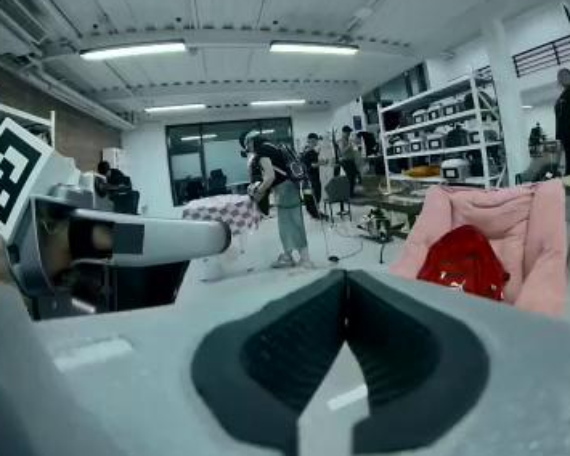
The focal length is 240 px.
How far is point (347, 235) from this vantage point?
3.419 meters

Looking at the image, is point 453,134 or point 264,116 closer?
point 453,134

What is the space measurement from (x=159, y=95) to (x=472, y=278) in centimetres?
538.9

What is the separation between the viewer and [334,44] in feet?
7.895

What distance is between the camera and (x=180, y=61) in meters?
3.217

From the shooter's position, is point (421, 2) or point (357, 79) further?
point (357, 79)

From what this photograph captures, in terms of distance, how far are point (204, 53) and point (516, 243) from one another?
13.515ft

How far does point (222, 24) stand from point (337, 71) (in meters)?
2.640

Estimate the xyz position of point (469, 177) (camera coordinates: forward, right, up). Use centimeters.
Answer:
(241.6, 225.2, 49.8)

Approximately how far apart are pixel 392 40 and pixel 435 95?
121.3 cm

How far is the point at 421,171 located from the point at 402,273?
277.6 cm

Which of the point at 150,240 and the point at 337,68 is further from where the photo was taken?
the point at 337,68

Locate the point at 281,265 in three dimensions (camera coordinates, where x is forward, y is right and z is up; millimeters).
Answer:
(2904, -40, -432)

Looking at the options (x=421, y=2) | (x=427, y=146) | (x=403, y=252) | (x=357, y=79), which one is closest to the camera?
(x=403, y=252)

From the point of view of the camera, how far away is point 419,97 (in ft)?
8.882

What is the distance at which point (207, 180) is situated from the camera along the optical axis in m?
5.600

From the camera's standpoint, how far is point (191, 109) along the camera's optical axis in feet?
16.879

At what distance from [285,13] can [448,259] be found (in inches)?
118.73

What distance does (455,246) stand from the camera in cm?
88.4

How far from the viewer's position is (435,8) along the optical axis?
1.827 metres

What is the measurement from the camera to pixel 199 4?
1870 millimetres

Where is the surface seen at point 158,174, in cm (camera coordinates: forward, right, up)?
(551.6, -299.1, 109.6)

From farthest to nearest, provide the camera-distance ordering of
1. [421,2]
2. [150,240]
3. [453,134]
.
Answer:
[453,134] → [421,2] → [150,240]
